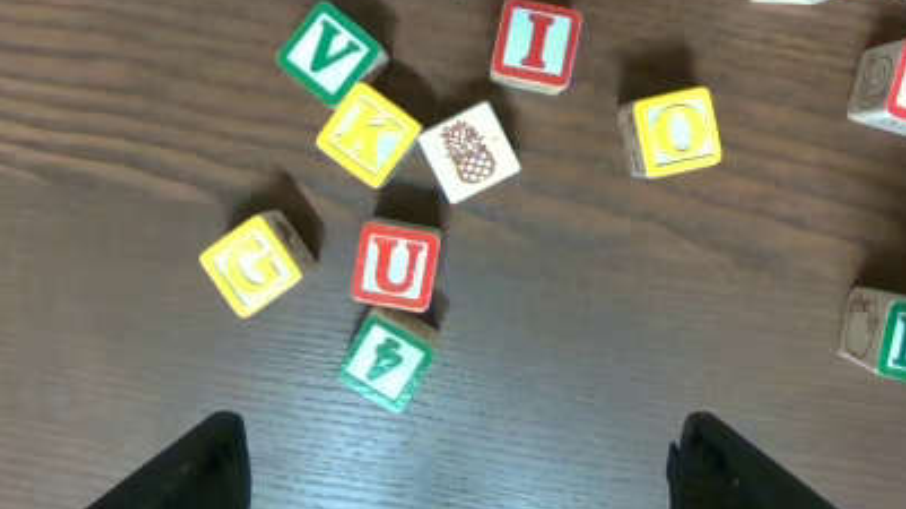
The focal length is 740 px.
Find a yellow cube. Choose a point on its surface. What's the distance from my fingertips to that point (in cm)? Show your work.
Where the fingertips would meet: pixel (447, 455), depth ≈ 9.5 cm
Yellow cube: pixel (256, 263), depth ≈ 28.2 cm
Ahead = object depth - fingertip depth = 28.2 - 9.5 = 18.7 cm
Right of the fingertips ≈ -7.5 cm
Down from the fingertips ≈ -0.8 cm
Total distance = √(ahead² + right² + down²) = √(18.7² + (-7.5)² + (-0.8)²) = 20.2 cm
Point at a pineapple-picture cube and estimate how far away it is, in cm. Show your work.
Pixel: (466, 148)
Opposite edges: (452, 119), (488, 190)
Size in pixels = √((488 - 452)² + (190 - 119)²) = 80 px
Actual size ≈ 3.0 cm
Depth = focal length · actual size / size in pixels = 740 · 3.0 / 80 = 27.8 cm
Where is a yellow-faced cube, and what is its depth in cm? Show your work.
Pixel: (667, 123)
Opposite edges: (626, 144), (714, 124)
Size in pixels = √((714 - 626)² + (144 - 124)²) = 90 px
Actual size ≈ 3.3 cm
Depth = focal length · actual size / size in pixels = 740 · 3.3 / 90 = 27.1 cm
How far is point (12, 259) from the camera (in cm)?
31.5
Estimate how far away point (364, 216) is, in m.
0.311
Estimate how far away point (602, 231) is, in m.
0.310
